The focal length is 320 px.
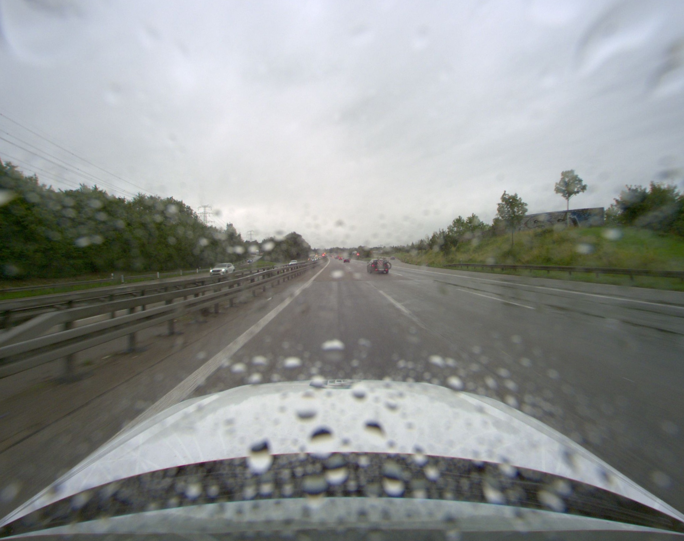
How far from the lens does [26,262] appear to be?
92.0 feet

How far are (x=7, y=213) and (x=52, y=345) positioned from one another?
35.7 meters

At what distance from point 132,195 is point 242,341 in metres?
83.3

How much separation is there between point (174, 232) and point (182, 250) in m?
4.91

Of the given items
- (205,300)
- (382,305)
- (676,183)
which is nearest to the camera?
(205,300)

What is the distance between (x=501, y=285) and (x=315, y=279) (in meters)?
11.0

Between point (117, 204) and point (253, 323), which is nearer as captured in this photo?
point (253, 323)

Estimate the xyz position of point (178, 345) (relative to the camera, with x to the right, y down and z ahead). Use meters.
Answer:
(-2.95, 1.32, 5.62)

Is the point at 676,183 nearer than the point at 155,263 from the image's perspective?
Yes

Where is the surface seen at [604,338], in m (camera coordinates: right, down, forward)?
(4.55, 1.16, 5.73)

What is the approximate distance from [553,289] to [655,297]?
9.86ft

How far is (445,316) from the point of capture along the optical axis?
7.87 m

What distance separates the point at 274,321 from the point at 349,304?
120 inches

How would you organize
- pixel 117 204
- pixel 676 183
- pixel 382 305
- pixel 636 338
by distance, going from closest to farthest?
pixel 636 338 < pixel 382 305 < pixel 676 183 < pixel 117 204

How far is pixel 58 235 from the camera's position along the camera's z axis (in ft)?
106

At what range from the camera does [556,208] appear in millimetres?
38758

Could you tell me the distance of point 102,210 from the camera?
41700mm

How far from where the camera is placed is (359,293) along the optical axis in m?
12.9

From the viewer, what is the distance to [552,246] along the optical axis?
29573 mm

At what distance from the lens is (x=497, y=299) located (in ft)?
35.2

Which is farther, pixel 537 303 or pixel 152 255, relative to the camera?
pixel 152 255

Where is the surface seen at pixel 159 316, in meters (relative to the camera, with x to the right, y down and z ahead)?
(-3.45, 0.85, 5.89)

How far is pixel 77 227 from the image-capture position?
114ft
